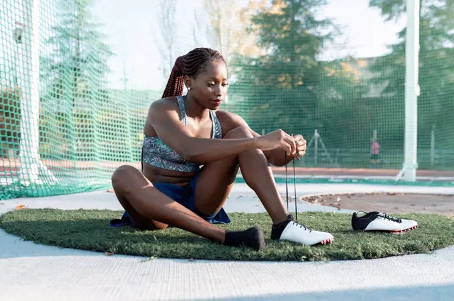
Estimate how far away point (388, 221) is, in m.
2.748
